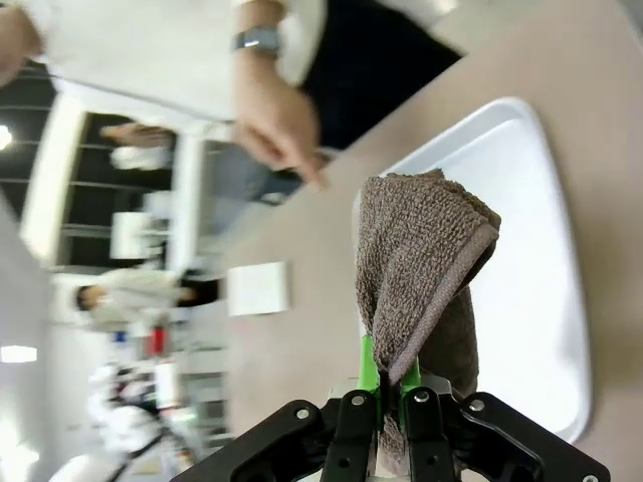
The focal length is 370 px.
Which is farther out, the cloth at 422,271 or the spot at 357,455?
The cloth at 422,271
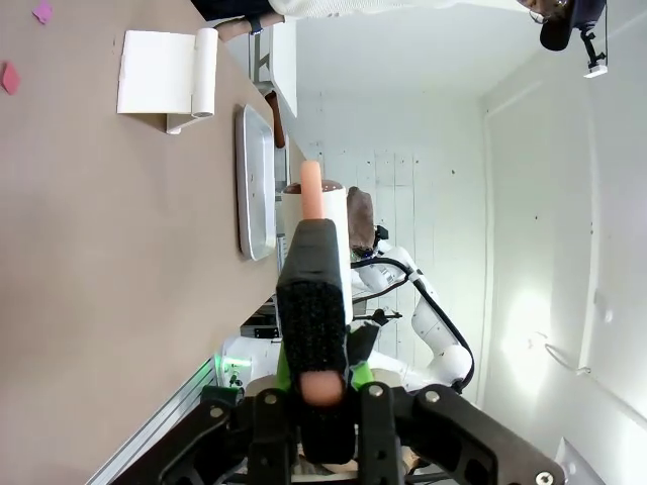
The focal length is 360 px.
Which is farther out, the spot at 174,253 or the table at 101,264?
The spot at 174,253
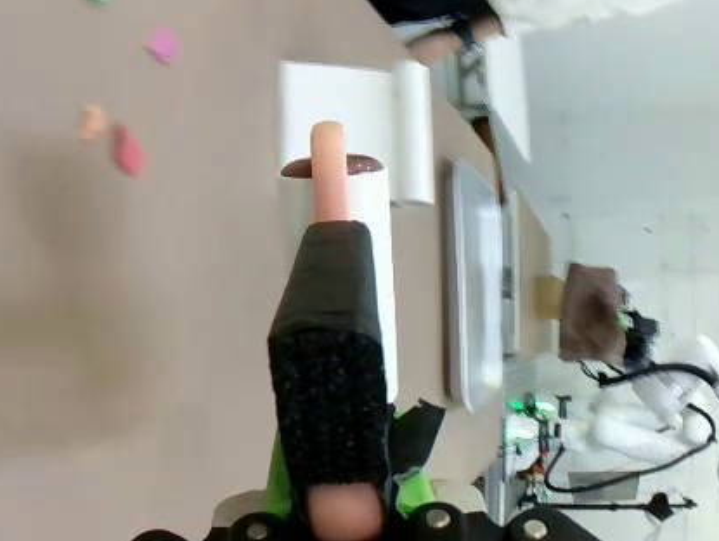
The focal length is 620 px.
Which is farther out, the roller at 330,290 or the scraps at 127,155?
The scraps
